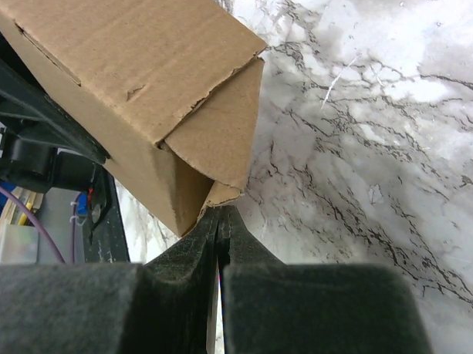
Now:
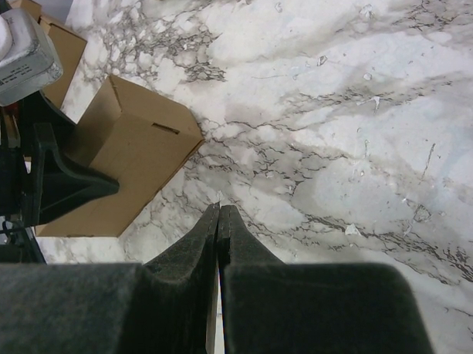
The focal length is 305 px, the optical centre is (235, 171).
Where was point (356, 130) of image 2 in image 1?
out of view
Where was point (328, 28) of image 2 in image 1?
out of view
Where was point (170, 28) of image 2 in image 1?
out of view
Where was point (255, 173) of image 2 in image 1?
[467, 181]
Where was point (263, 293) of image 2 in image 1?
on the gripper
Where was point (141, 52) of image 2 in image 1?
out of view
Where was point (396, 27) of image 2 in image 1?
out of view
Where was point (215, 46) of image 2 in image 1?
out of view
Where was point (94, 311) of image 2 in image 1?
on the gripper
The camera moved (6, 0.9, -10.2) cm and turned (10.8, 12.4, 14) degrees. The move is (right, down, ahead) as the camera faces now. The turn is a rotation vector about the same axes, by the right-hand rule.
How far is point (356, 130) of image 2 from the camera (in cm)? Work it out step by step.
Match in image 1: out of view, so can't triangulate
Depth by eye ~ 21.4 cm
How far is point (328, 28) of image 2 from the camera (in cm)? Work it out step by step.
Match in image 1: out of view, so can't triangulate
Depth by eye ~ 24.3 cm
